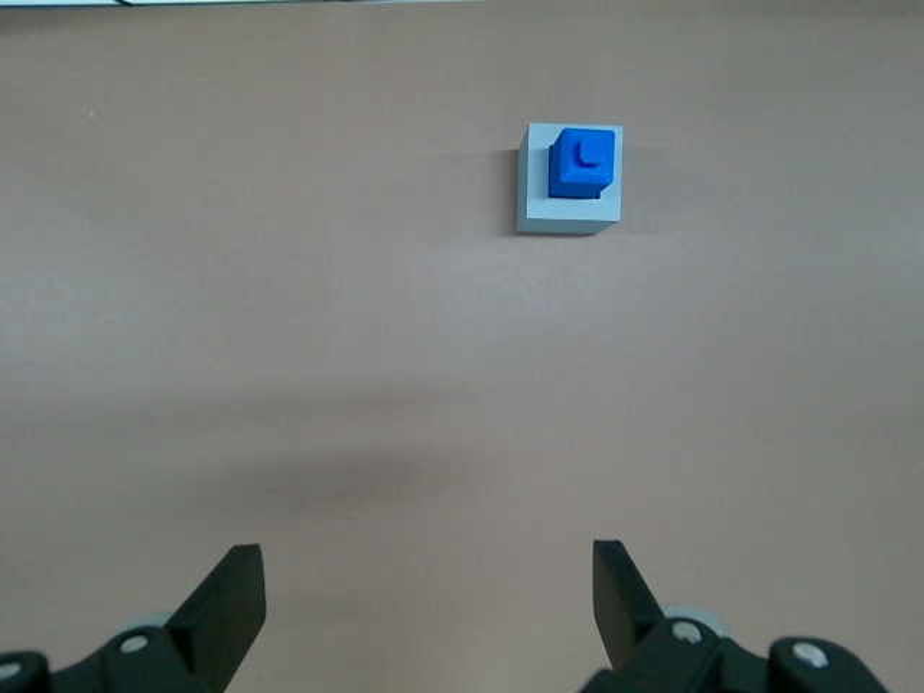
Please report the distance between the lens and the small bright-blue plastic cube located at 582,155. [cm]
46.7 centimeters
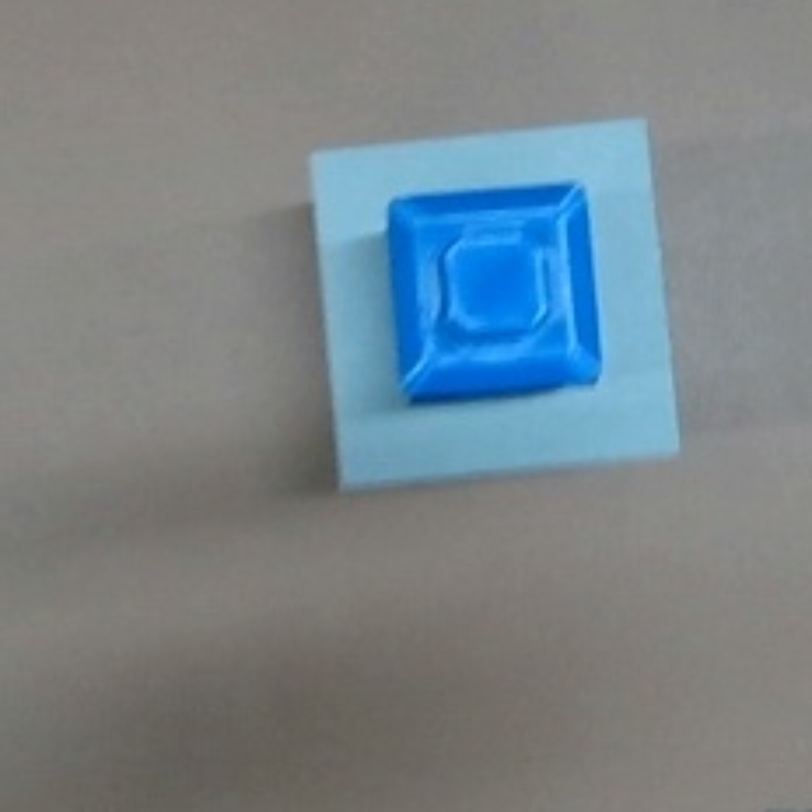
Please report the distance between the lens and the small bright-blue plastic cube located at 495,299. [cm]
29.8 centimeters
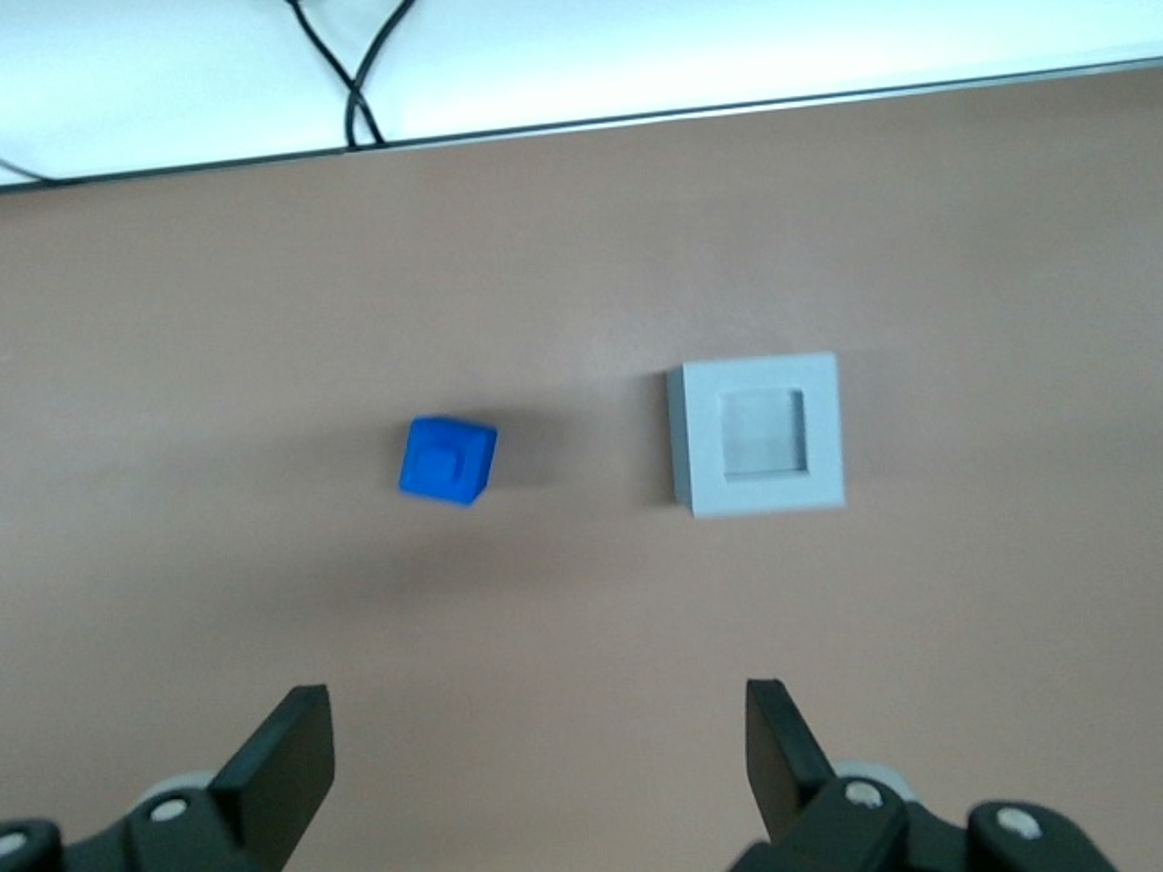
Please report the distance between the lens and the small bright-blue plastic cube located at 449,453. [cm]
43.2 centimeters
